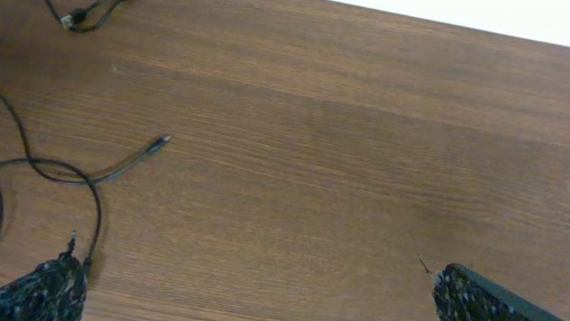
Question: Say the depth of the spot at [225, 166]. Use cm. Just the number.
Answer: 39.5

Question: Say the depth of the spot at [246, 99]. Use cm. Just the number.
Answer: 42.4

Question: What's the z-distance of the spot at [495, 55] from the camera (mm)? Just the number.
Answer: 476

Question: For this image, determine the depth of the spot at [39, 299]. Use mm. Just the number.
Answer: 75

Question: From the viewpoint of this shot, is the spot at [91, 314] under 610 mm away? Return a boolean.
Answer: True

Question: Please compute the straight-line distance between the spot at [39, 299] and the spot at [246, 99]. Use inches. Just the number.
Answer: 14.3

